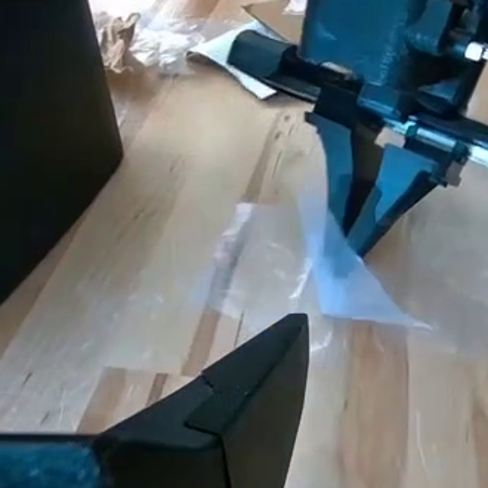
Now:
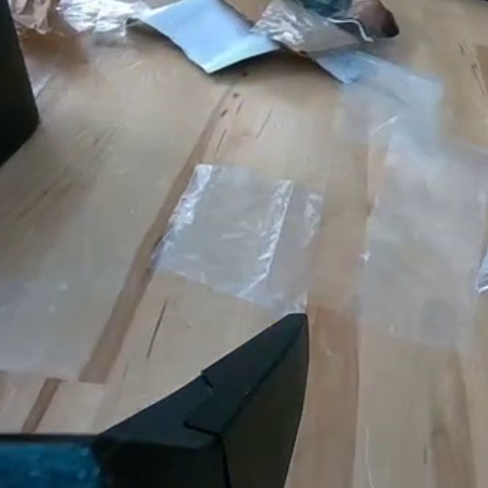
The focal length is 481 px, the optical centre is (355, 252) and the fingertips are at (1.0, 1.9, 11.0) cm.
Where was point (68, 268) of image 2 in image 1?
[161, 281]
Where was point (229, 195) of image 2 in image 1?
[286, 212]
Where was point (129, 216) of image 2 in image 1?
[205, 234]
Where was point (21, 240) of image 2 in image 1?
[122, 258]
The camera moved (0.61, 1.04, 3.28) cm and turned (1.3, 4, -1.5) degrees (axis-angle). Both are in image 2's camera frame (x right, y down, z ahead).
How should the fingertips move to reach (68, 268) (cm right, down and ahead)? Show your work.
In image 1: (161, 281)
Lens distortion: small
Without the rotation = (161, 281) rotated by (-1.3, -4, 1.5) degrees = (120, 287)
Disparity in x = 120 - 68 = 52 px
Pixels from centre = 120 - 355 = -235 px
Depth = (focal length * move right - pixels from centre * move ahead) / disparity = (481 * 0.61 - (-235) * 3.28) / 52 = (293.41 - (-770.8)) / 52 = 1064.21 / 52 = 20.5 cm
Right of the camera = (x - centre x) * depth / focal length = (68 - 355) * 20.5 / 481 = -12.2 cm
Down from the camera = (y - centre y) * depth / focal length = (268 - 252) * 20.5 / 481 = 0.7 cm
From the fingertips = (right, down, depth) - fingertips = (-12.2, 0.7, 20.5) - (1.0, 1.9, 11.0) = (-13.2, -1.2, 9.5) cm
Between the fingers? no
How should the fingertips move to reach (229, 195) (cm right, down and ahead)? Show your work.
In image 1: (286, 212)
Lens distortion: small
Without the rotation = (286, 212) rotated by (-1.3, -4, 1.5) degrees = (252, 220)
Disparity in y = 220 - 195 = 25 px
Pixels from centre = 220 - 252 = -32 px
Depth = (focal length * move down - pixels from centre * move ahead) / disparity = (481 * 1.04 - (-32) * 3.28) / 25 = (500.24 - (-104.96)) / 25 = 605.2 / 25 = 24.2 cm
Right of the camera = (x - centre x) * depth / focal length = (229 - 355) * 24.2 / 481 = -6.3 cm
Down from the camera = (y - centre y) * depth / focal length = (195 - 252) * 24.2 / 481 = -2.9 cm
From the fingertips = (right, down, depth) - fingertips = (-6.3, -2.9, 24.2) - (1.0, 1.9, 11.0) = (-7.3, -4.8, 13.2) cm
Between the fingers? no
